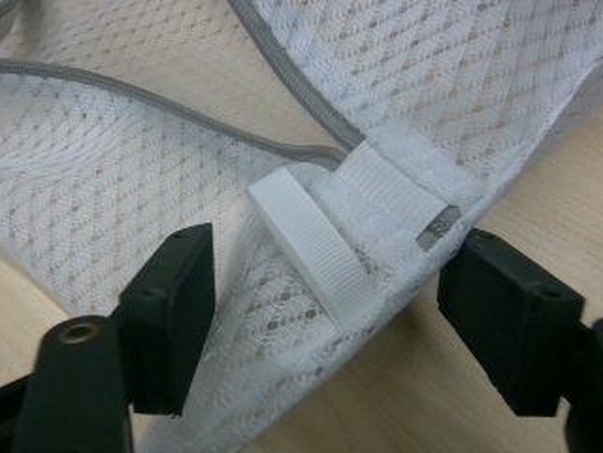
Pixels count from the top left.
From this vantage point, how far off is pixel (586, 212)? In inches, please. Roughly is fine.
~5 inches
Figure out whether pixel (402, 331) or pixel (443, 287) is nearer the camera.
Pixel (443, 287)
How far is pixel (424, 21) away from pixel (225, 402)? In inches, please. Roughly is fine.
~5 inches
Which is closer: pixel (424, 21), pixel (326, 234)?
Pixel (326, 234)
Which is closer to where the photo was taken from, pixel (225, 402) or pixel (138, 97)?
Pixel (225, 402)
How far does pixel (326, 234) sit from pixel (138, 97)? In inches, please. Roughly is fine.
~3 inches
